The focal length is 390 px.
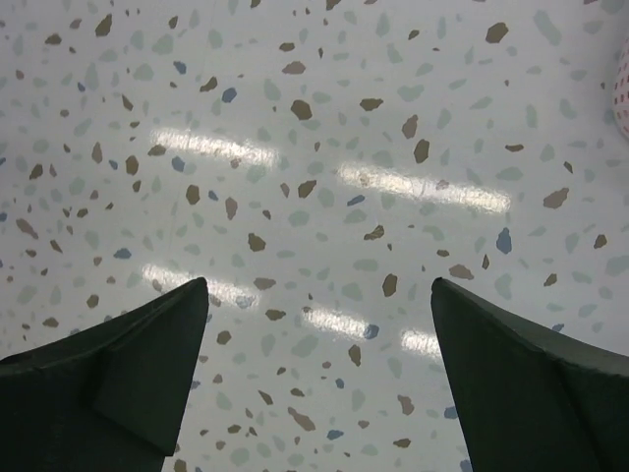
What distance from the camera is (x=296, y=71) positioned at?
13.67 inches

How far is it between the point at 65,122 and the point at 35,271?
159 millimetres

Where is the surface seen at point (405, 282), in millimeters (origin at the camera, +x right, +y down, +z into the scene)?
(73, 36, 341)

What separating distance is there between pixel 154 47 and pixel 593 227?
425mm

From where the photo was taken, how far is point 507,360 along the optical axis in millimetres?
89

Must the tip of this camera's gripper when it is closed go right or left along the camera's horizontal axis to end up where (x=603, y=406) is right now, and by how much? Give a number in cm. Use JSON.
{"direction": "right", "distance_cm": 4.5}

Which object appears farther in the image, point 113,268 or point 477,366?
point 113,268

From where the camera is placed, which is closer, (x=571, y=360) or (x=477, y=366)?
(x=571, y=360)

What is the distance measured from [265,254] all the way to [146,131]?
0.553ft

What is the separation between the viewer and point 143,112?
37.4cm

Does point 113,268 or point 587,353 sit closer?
point 587,353

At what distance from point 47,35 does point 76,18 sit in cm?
3.6

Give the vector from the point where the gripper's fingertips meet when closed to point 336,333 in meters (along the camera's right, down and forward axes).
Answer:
(0.014, 0.066, 0.204)

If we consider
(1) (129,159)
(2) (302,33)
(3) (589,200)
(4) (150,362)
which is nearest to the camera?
(4) (150,362)

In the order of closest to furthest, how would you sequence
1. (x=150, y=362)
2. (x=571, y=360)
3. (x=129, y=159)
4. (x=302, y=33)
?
(x=571, y=360) < (x=150, y=362) < (x=302, y=33) < (x=129, y=159)

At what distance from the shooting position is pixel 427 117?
331 mm

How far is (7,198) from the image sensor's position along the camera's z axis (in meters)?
0.405

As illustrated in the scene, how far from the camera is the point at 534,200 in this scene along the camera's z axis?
32.0 centimetres

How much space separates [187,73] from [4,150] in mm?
220

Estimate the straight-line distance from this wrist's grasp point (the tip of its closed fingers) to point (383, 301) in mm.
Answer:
206

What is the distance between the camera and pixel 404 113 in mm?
334

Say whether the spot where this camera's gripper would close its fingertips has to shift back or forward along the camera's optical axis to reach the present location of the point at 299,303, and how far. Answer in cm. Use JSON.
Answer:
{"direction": "forward", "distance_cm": 20.8}

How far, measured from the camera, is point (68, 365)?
0.070 m

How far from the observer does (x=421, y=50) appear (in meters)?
0.328

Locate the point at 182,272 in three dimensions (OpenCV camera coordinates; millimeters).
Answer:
(-136, 30, 376)

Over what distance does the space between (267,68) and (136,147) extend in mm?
150

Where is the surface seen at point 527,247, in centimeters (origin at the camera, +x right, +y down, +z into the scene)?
(17.2, 0.4, 32.3)
